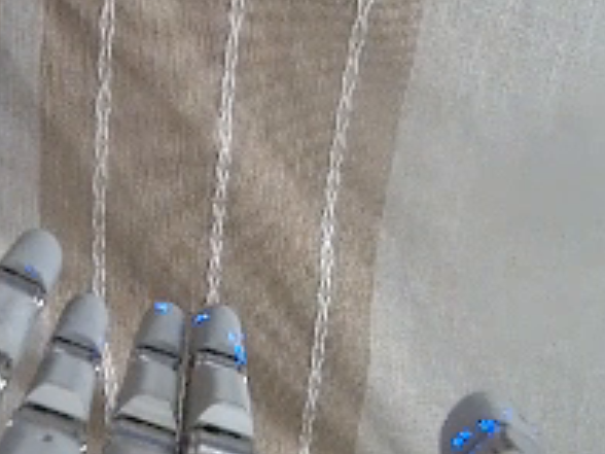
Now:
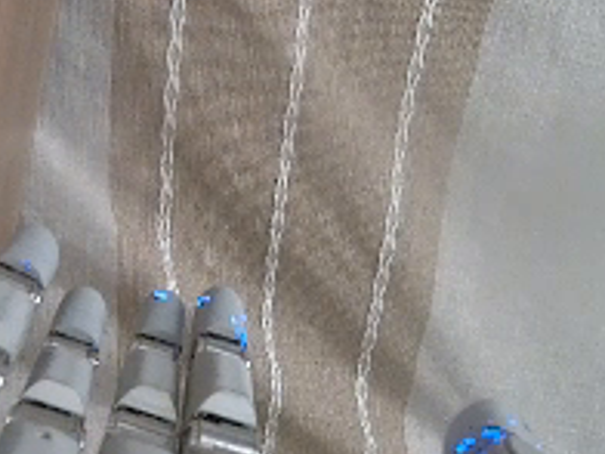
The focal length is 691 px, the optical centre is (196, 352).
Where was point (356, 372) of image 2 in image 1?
[299, 443]
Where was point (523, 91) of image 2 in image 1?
[441, 167]
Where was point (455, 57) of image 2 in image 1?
[375, 138]
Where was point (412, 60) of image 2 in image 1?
[334, 141]
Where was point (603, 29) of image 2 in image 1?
[511, 108]
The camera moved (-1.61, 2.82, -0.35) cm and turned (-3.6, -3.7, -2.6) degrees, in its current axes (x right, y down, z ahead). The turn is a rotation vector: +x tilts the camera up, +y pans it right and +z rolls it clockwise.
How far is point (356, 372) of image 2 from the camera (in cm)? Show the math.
In image 1: (299, 443)
Lens distortion: small, but non-square pixels can throw off triangulation
Depth ≈ 68.9 cm
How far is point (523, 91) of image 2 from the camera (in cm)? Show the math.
In image 1: (441, 167)
Lens distortion: small, but non-square pixels can throw off triangulation
Depth ≈ 59.5 cm
